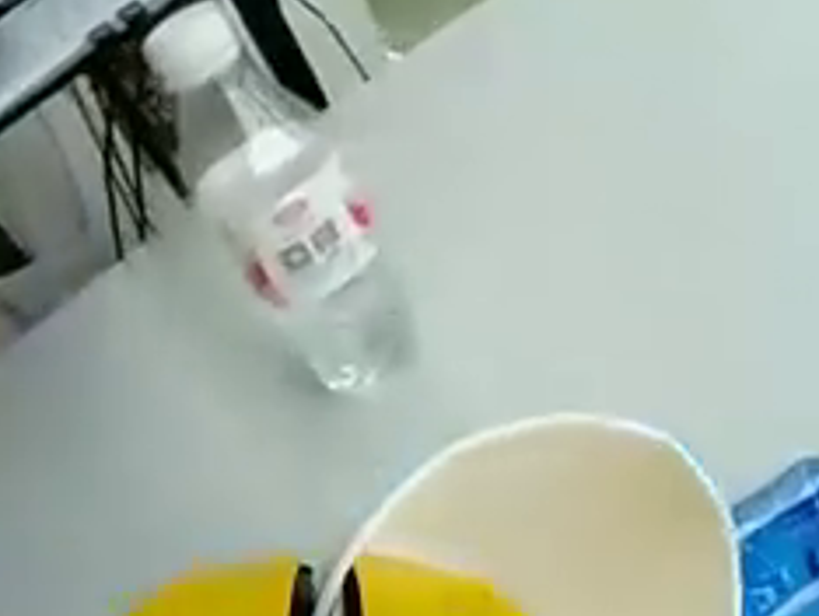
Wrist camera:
Which direction, left or right, is a sideways-moving arm going if it passes over the paper cup before the bottle @ (274, 187)?
left
Which side edge of the frame is the paper cup closest to: right or left?
right
If a point cloud filter discards everything nearer than a cutoff distance, which of the bottle @ (274, 187) or the paper cup could survive while the other is cut?
the bottle
If a portrait-mode effect kept the foreground crisp and blurred the background, which of the bottle @ (274, 187) or the paper cup would end up blurrier?
the bottle
